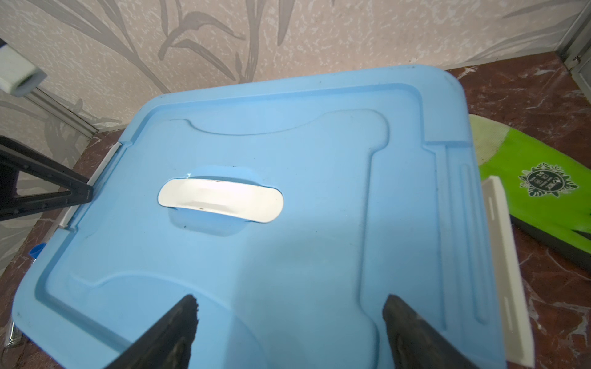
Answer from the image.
Which of the point at pixel (527, 179) and the white handle at pixel (220, 199) is at the greater distance from the camera? Use a full sentence.
Answer: Ranking the point at pixel (527, 179) and the white handle at pixel (220, 199) by depth, the farther comes out as the point at pixel (527, 179).
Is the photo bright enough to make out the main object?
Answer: Yes, the lighting is good enough to see the main object clearly.
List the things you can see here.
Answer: Blue plastic lid, white handle, green item with a dark emblem, patterned wall, dark gripper parts
Is the spot at (426, 210) nearer the camera than the spot at (365, 143), or is it the reverse? Use a full sentence.
Answer: For the spot at (426, 210) versus the spot at (365, 143), closer to the camera is the spot at (426, 210).
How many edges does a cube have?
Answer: Twelve edges
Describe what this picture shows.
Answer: A large light blue plastic lid with a white handle sits on a reddish-brown marbled surface in front of a wall with a leaf pattern, with dark gripper parts at the edges.
Depth of the spot at (129, 349) from the viewer? A rough figure will do. Use a full sentence.
Answer: In camera coordinates, the spot at (129, 349) has a depth of 7 centimeters.
